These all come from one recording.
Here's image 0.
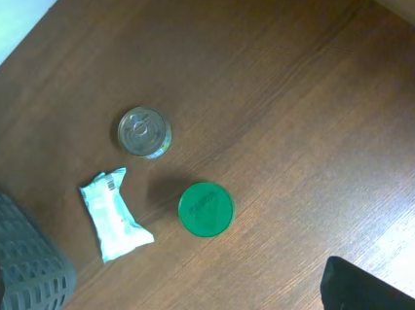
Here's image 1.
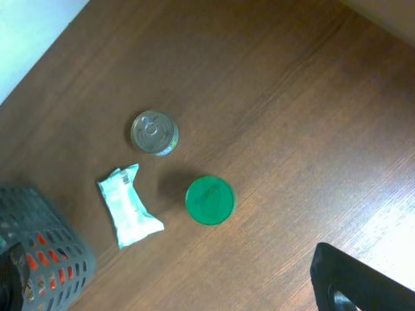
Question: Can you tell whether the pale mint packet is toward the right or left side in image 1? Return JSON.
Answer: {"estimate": "left"}

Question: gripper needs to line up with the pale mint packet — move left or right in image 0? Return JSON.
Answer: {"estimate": "left"}

